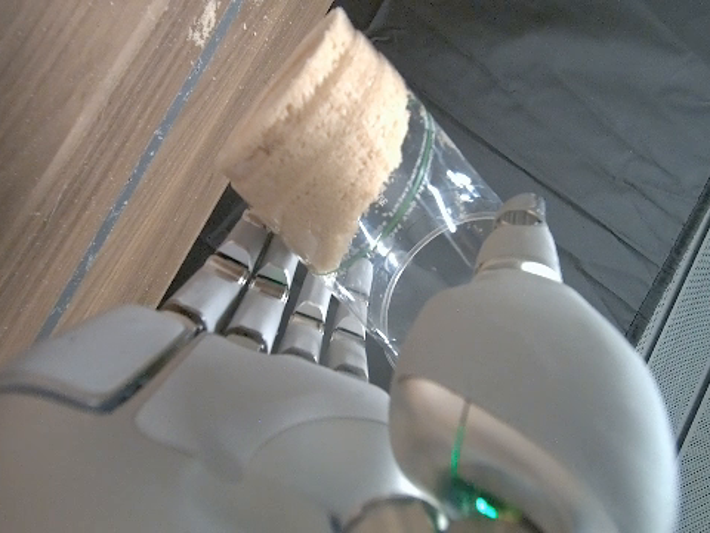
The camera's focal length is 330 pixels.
Taking depth into account, pixel (548, 128) and pixel (148, 173) are 69.9 centimetres apart.
The distance from the camera to pixel (85, 92) is 18.5 centimetres.
From where the picture was taken, pixel (67, 142) is about 19.0 centimetres away.
The distance from the camera to pixel (148, 173) is 29.1 centimetres.
When pixel (154, 24) and pixel (548, 128) are compared by distance to the camera, the closer is pixel (154, 24).
